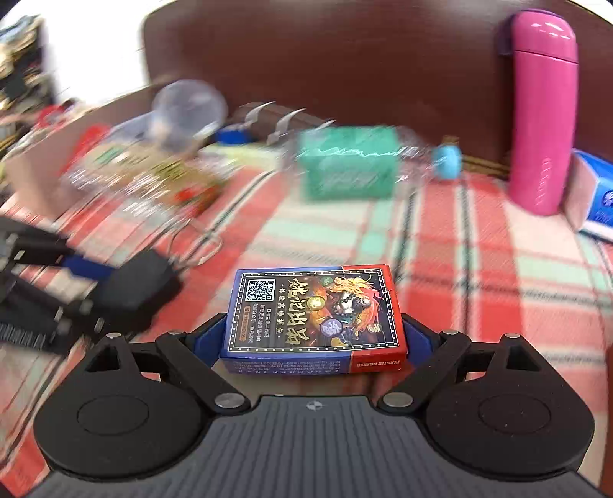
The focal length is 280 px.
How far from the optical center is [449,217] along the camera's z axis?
0.728 ft

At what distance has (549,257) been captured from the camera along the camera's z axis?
172 millimetres

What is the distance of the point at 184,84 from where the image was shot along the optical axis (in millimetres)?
308

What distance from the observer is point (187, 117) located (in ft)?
1.024

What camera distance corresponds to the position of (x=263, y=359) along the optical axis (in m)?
0.109

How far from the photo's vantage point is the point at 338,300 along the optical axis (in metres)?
0.128

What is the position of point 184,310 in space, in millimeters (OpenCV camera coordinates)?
(-86, 42, 173)

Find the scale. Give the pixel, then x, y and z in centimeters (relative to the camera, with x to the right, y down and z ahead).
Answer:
[142, 280], at (-11.8, 2.2, 17.1)

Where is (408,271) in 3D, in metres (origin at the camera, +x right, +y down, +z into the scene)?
(0.066, 0.016, 0.186)

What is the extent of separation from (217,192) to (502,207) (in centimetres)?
28.4

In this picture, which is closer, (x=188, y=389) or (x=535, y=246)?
(x=188, y=389)

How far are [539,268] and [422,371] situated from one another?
0.178m

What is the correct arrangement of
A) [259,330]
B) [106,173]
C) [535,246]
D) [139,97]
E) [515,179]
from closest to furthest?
[259,330]
[535,246]
[515,179]
[106,173]
[139,97]

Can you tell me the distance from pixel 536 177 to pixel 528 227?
0.156 ft

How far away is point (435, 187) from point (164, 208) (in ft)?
0.865

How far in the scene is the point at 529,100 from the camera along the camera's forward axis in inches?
6.50

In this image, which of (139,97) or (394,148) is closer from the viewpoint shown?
(394,148)

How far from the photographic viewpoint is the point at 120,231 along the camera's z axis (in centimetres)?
24.6
